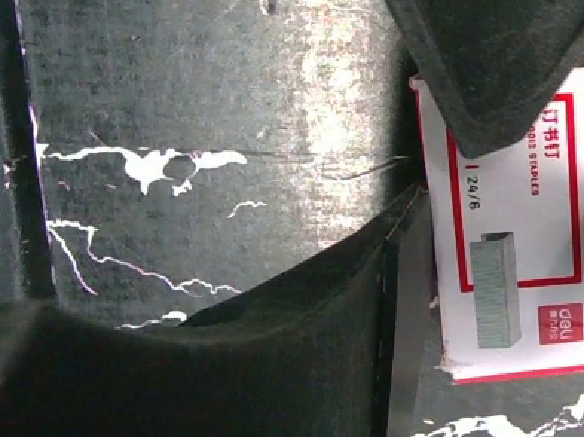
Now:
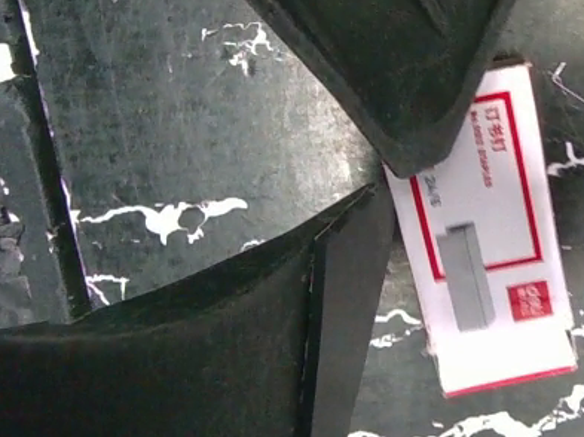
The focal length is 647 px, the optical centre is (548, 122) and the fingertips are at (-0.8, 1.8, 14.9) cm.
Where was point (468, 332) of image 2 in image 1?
[489, 348]
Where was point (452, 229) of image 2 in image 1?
[488, 237]
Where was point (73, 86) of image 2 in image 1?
out of view
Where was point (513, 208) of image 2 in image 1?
[557, 222]
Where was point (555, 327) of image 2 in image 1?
[581, 353]
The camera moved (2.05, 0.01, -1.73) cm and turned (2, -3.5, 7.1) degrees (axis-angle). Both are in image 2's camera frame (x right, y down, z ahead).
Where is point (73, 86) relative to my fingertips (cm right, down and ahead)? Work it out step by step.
Same point in image 1: out of view, so can't triangulate
Depth by eye ≈ 15.9 cm
Right of the camera = (x − centre x) × depth ÷ focal length = (73 − 548) × 15.9 ÷ 647 = -11.7 cm
Down from the camera = (y − centre y) × depth ÷ focal length = (86 − 122) × 15.9 ÷ 647 = -0.9 cm
Offset = (right, down, depth) − fingertips = (-11.7, -0.9, 15.9) − (-0.8, 1.8, 14.9) = (-10.9, -2.7, 1.0) cm
Would the fingertips close on that exact spot? no
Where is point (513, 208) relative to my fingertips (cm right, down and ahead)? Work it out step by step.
Same point in image 1: (557, 222)
Lens distortion: small
With the camera's turn undone = (557, 222) rotated by (-2, 3.5, -7.1) degrees = (611, 241)
Parallax in x = 611 − 513 = 98 px
Pixels from centre = 611 − 548 = 63 px
Depth = (focal length × move right − pixels from centre × move ahead) ÷ parallax = (647 × 2.05 − 63 × (-1.73)) ÷ 98 = (1326.35 − (-108.99)) ÷ 98 = 1435.34 ÷ 98 = 14.6 cm
Right of the camera = (x − centre x) × depth ÷ focal length = (513 − 548) × 14.6 ÷ 647 = -0.8 cm
Down from the camera = (y − centre y) × depth ÷ focal length = (208 − 122) × 14.6 ÷ 647 = 1.9 cm
Offset = (right, down, depth) − fingertips = (-0.8, 1.9, 14.6) − (-0.8, 1.8, 14.9) = (0.0, 0.1, -0.3) cm
Would the fingertips close on that exact spot? yes
